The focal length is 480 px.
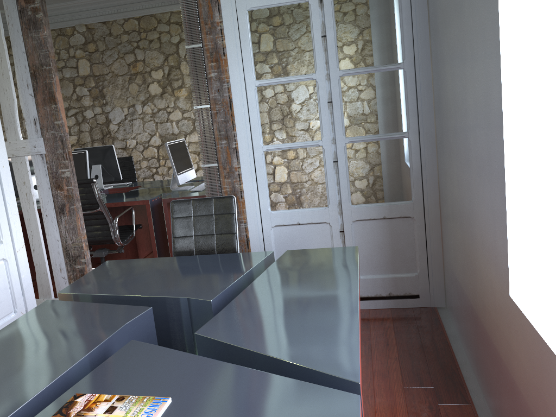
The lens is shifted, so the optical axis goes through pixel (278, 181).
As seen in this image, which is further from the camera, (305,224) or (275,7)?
(305,224)

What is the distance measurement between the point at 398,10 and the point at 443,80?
2.06ft

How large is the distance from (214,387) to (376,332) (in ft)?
5.90

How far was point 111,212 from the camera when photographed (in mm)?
4987

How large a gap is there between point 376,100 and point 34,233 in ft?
9.01

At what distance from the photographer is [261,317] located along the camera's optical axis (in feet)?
5.89

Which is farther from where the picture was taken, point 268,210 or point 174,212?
point 268,210

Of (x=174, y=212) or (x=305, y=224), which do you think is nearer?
(x=174, y=212)

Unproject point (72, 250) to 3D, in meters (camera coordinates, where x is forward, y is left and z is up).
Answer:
(3.67, 1.57, -0.52)

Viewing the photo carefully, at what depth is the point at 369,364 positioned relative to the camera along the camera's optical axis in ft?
8.58

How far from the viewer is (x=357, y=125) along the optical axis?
3.11 m

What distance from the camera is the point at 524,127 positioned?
1.59 metres

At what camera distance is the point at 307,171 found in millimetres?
3210

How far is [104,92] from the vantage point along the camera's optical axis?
21.2 feet

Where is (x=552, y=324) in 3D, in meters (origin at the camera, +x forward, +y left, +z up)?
(1.46, -0.84, -0.43)

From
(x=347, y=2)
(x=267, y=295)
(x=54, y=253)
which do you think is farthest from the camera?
(x=54, y=253)

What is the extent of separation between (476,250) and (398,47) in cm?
142

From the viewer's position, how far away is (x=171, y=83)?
629cm

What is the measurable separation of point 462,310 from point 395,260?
26.3 inches

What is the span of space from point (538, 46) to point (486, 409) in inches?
62.6

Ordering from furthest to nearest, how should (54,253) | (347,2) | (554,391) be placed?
(54,253) → (347,2) → (554,391)

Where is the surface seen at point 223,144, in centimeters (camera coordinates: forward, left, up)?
(325, 37, 25)

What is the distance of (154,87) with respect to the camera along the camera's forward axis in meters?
6.33
